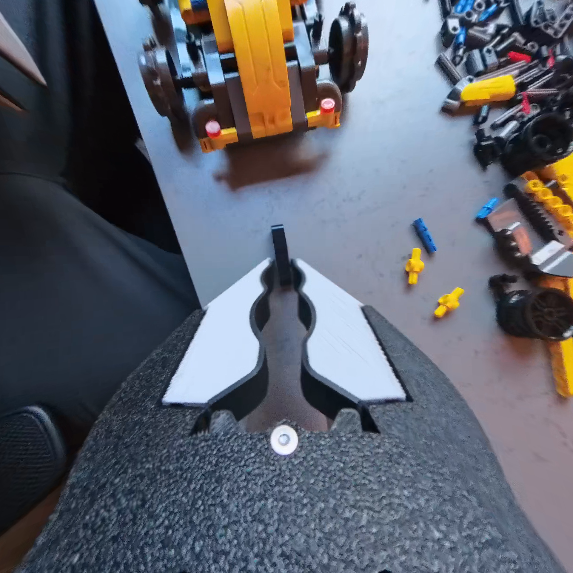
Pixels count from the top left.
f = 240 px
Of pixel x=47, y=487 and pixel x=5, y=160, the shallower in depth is pixel x=47, y=487.
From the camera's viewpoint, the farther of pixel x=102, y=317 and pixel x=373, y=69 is pixel x=102, y=317.
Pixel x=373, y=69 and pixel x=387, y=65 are 0.011 m apart.
